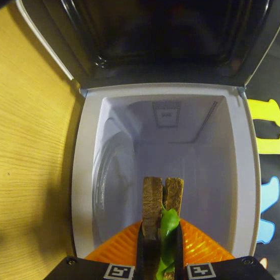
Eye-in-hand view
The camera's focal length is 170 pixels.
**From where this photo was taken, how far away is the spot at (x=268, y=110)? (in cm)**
about 62.6 centimeters

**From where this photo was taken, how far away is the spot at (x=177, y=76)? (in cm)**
about 19.8 centimeters

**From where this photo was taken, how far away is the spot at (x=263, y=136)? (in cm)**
about 57.8 centimeters

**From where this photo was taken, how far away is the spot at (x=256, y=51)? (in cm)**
about 11.3 centimeters

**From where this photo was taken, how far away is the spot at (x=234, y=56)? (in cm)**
about 14.2 centimeters

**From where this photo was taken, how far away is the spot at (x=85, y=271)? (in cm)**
about 5.3 centimeters

